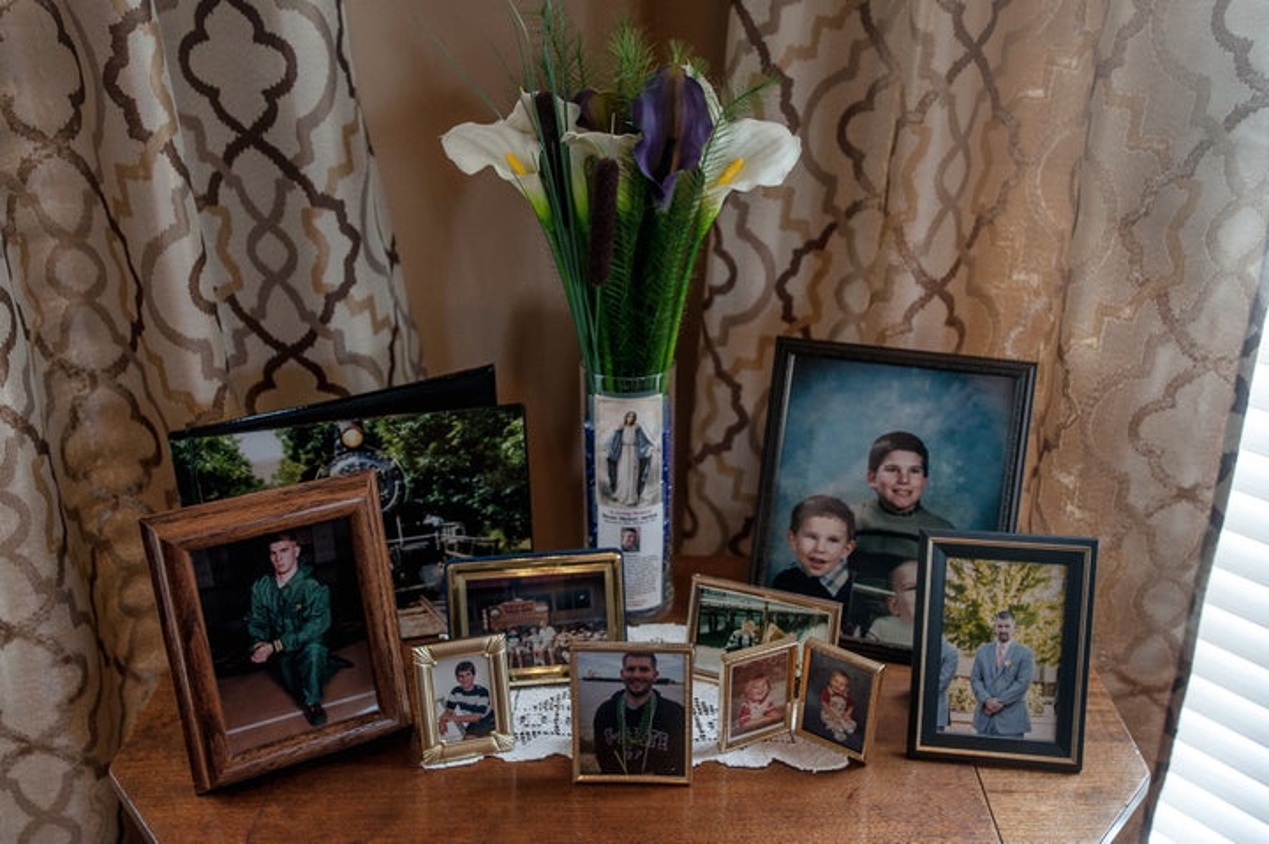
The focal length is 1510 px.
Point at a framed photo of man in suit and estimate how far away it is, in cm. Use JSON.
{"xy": [1001, 649], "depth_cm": 109.6}
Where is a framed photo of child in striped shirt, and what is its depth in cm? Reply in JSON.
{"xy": [462, 698], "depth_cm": 109.6}
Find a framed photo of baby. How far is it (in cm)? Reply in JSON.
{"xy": [883, 474], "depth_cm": 120.4}
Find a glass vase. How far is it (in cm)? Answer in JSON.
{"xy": [631, 481], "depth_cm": 120.2}
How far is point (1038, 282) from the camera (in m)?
1.257
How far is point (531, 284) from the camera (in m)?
1.406
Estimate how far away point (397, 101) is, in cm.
131.1
